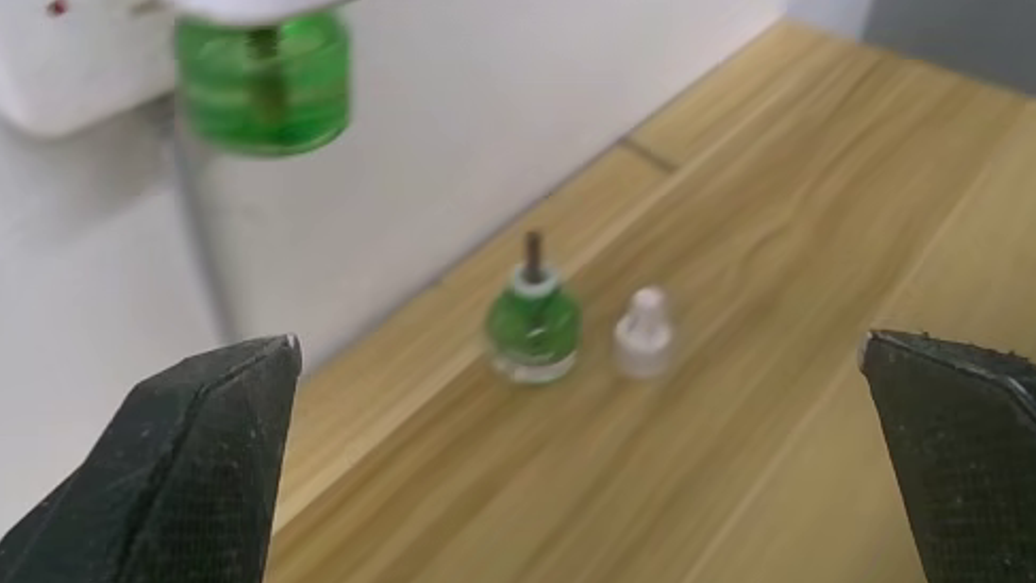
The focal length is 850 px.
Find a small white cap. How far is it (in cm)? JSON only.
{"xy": [639, 332], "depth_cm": 38.4}
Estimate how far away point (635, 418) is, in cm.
37.9
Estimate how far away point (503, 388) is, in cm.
39.5
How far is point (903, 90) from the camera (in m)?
0.590
